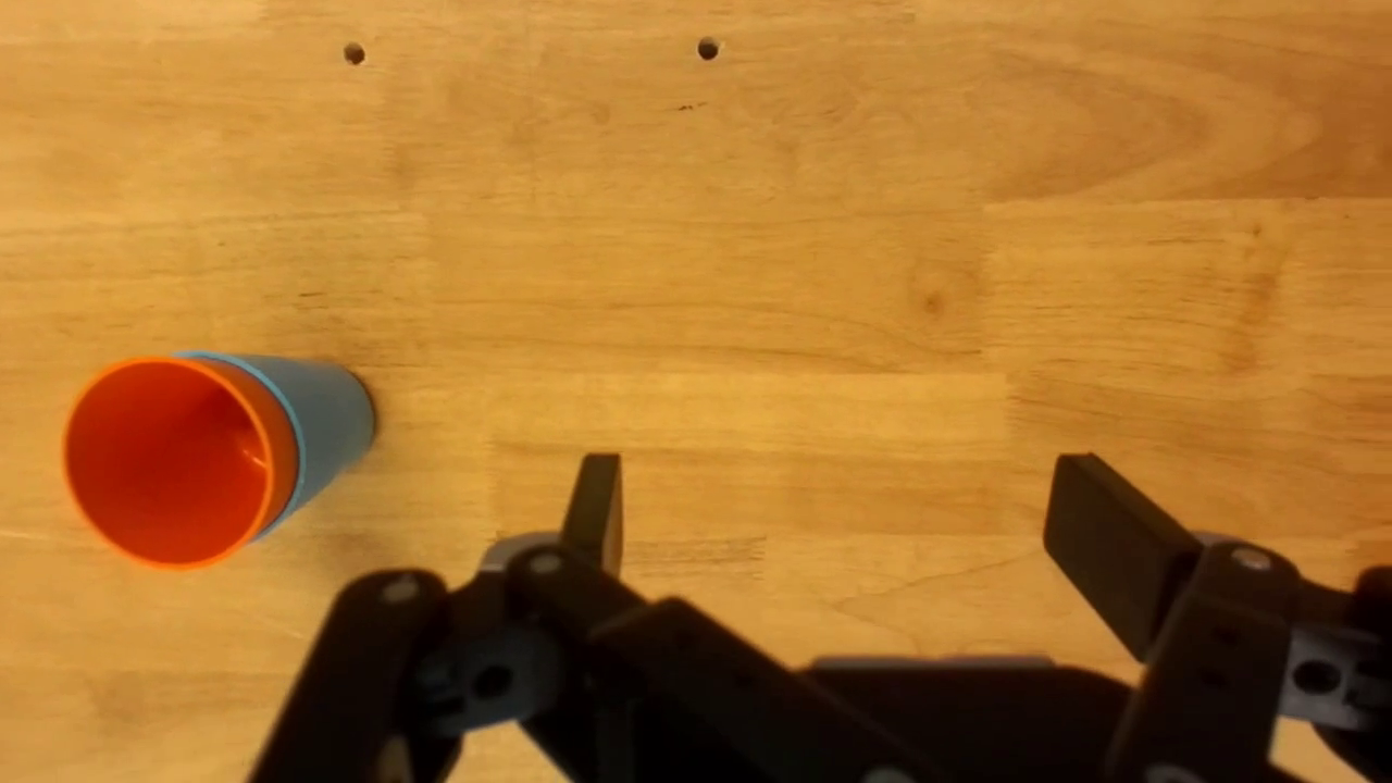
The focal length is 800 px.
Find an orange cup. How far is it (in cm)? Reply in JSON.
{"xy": [170, 462], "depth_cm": 33.4}
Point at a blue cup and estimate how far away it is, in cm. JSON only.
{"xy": [327, 411], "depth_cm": 33.0}
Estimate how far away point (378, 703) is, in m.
0.086
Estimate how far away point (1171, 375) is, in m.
0.354
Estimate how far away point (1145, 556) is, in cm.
12.8
